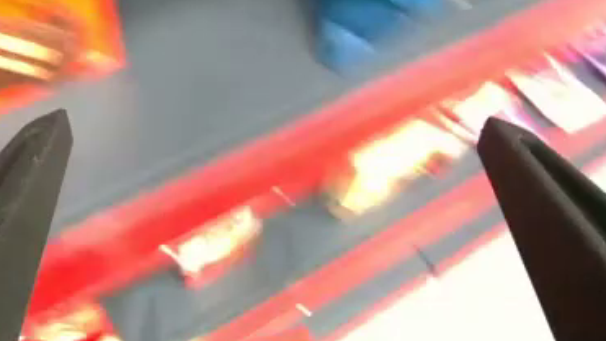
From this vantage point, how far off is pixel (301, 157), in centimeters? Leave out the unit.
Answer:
34.2
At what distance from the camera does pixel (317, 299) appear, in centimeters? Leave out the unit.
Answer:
71.9
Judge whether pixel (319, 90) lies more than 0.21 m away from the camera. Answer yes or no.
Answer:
Yes.
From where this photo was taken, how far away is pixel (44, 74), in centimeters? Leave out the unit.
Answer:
30.0
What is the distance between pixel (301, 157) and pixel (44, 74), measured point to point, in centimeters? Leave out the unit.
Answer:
16.4
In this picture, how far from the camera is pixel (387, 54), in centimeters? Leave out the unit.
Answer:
36.1
